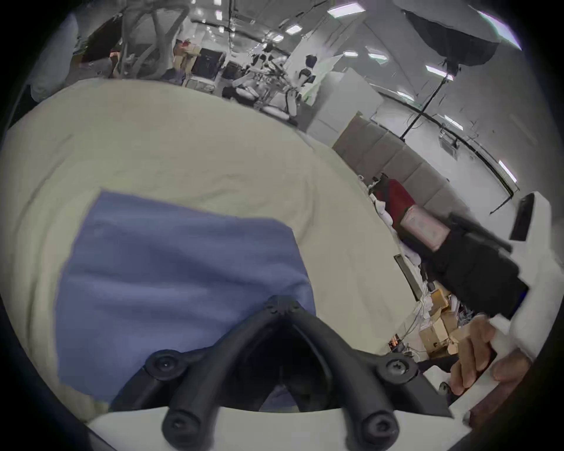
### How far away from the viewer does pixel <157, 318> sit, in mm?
89 mm.

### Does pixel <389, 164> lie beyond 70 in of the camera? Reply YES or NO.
NO.

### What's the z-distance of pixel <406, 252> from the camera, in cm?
53.5 cm.

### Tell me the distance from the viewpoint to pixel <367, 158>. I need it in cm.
89.1 cm.

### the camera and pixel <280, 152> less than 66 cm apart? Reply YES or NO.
YES.

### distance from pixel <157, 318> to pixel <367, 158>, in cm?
112.0 cm.

